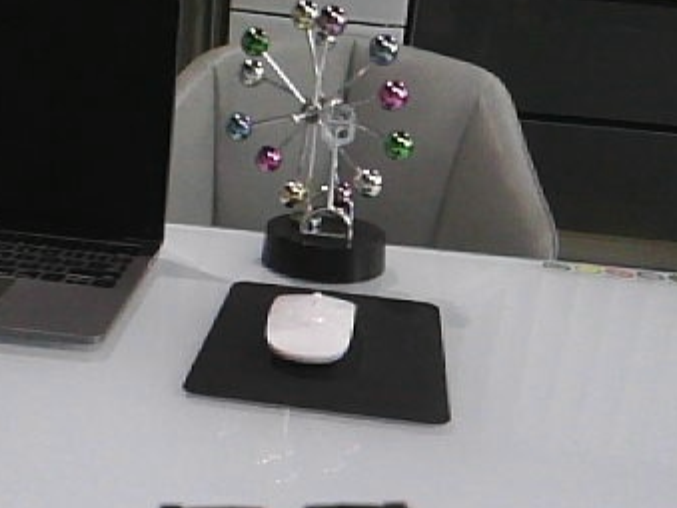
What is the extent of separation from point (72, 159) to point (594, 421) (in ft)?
1.50

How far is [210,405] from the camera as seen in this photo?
573 mm

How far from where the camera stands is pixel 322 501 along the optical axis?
49.0 centimetres

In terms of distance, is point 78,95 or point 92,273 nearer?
point 92,273

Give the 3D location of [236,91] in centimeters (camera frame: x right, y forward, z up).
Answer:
(-10.8, 104.8, 17.2)

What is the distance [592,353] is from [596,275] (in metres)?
0.18

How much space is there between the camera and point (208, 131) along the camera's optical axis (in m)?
1.04

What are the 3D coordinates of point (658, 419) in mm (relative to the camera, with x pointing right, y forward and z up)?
(197, 623, -103)

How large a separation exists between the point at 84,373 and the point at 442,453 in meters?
0.22

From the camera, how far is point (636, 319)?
2.595ft

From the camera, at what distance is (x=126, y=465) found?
1.637 feet

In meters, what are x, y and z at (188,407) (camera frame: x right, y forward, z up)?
(-0.088, 0.567, -0.089)

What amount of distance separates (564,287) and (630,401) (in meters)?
0.21

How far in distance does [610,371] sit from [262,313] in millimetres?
246

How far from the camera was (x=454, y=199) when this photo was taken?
1021mm

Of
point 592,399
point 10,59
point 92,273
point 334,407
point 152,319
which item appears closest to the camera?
point 334,407

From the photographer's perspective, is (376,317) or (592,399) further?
(376,317)

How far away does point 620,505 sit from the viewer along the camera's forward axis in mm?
519

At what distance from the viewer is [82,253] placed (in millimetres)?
774

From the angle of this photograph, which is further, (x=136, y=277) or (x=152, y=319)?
(x=136, y=277)

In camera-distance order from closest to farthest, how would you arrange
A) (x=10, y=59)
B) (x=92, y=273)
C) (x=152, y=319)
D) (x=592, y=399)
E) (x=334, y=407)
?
(x=334, y=407) → (x=592, y=399) → (x=152, y=319) → (x=92, y=273) → (x=10, y=59)

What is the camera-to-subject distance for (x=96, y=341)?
0.63 metres

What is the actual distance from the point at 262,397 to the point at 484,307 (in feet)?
0.84
